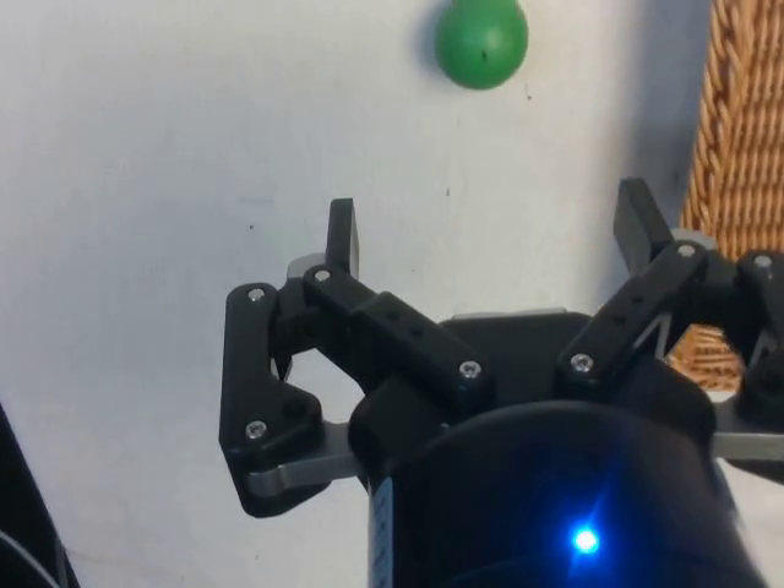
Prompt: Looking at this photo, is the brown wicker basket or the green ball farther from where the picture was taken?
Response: the brown wicker basket

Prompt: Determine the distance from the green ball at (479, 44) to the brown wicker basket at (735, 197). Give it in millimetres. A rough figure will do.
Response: 180 mm

